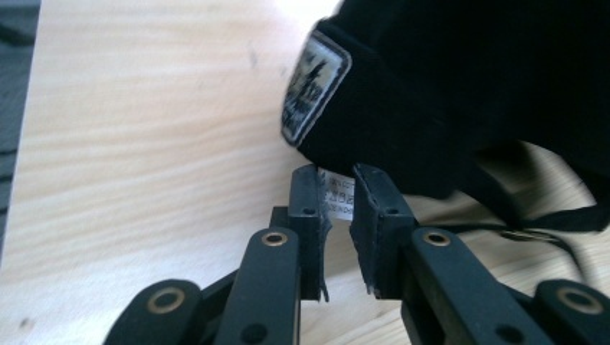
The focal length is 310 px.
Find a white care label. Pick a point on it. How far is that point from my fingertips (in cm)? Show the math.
Where the fingertips would meet: pixel (331, 193), depth ≈ 11.4 cm
White care label: pixel (337, 183), depth ≈ 12.0 cm
Forward = object depth - fingertip depth = 12.0 - 11.4 = 0.6 cm
Right of the fingertips ≈ 0.3 cm
Down from the fingertips ≈ -0.3 cm
Distance = √(forward² + right² + down²) = √(0.6² + 0.3² + (-0.3)²) = 0.7 cm
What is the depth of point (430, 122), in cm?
10.4
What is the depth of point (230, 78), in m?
0.232
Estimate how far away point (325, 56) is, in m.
0.096
